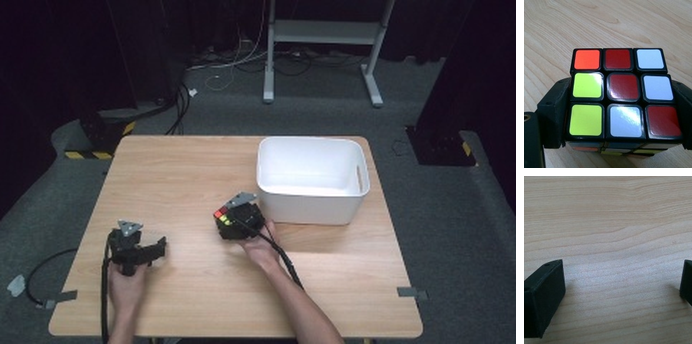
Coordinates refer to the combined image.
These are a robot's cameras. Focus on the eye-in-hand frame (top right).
sensor-to-surface at (530, 74) distance = 151 millimetres.
sensor-to-surface at (615, 35) distance = 182 millimetres.
sensor-to-puzzle cube at (621, 92) distance = 85 millimetres.
sensor-to-surface at (621, 128) distance = 74 millimetres.
sensor-to-surface at (548, 102) distance = 69 millimetres.
sensor-to-surface at (542, 12) distance = 201 millimetres.
